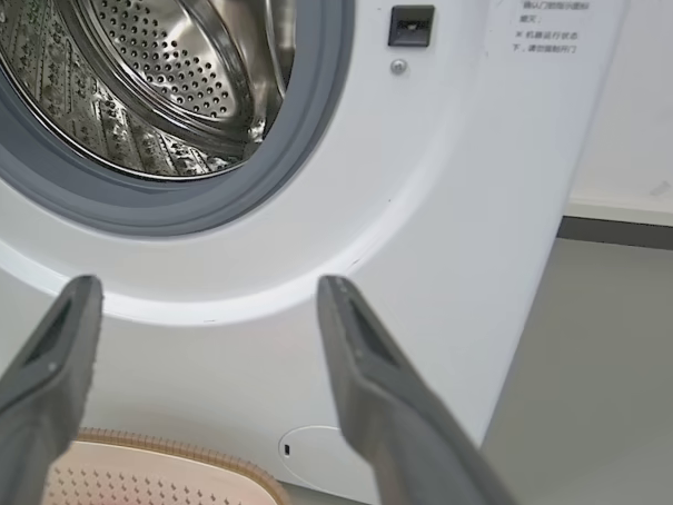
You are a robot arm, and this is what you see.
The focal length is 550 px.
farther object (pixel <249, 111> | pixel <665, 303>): Pixel <665, 303>
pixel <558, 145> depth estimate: 33.5 cm
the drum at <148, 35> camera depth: 71.2 cm
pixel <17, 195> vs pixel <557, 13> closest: Pixel <557, 13>
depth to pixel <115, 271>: 46.4 cm
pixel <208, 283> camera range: 45.4 cm
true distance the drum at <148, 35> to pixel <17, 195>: 36.8 cm
